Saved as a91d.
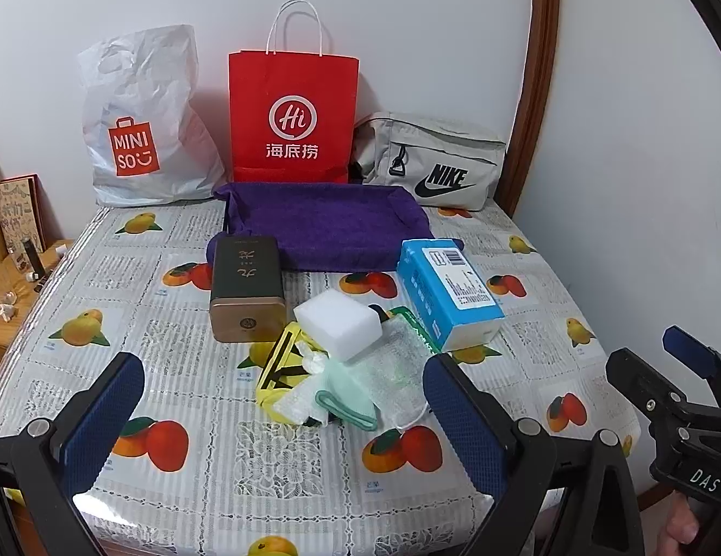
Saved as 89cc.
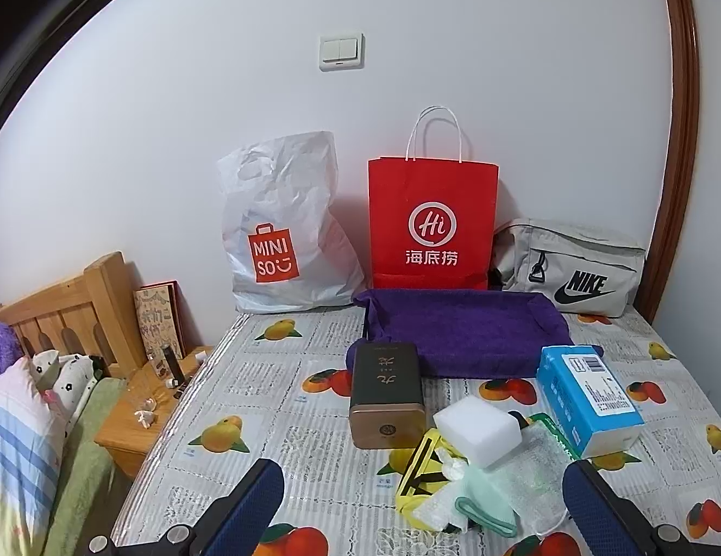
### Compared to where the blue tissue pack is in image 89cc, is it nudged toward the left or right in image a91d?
Left.

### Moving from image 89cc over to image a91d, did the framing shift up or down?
Down.

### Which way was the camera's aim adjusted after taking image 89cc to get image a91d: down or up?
Down.

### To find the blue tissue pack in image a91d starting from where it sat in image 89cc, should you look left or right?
Left.

